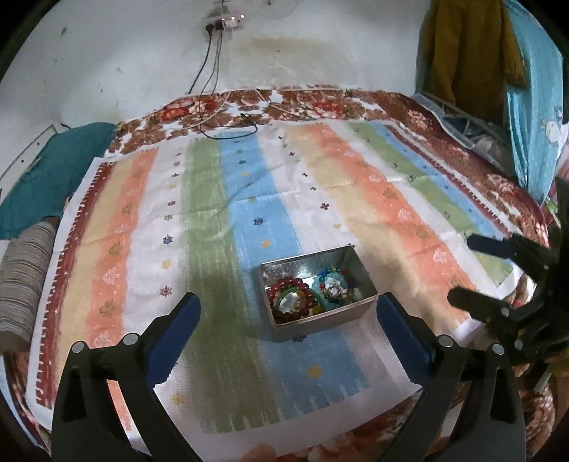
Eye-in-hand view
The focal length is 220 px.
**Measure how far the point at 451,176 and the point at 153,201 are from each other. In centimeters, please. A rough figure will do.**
about 95 centimeters

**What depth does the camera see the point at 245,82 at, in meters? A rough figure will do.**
about 0.84 meters

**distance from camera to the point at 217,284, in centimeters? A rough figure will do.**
about 33 centimeters

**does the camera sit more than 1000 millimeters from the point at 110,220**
no

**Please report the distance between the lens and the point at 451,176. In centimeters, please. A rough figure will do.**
about 62 centimeters

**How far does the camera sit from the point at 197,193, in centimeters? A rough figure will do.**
about 48 centimeters

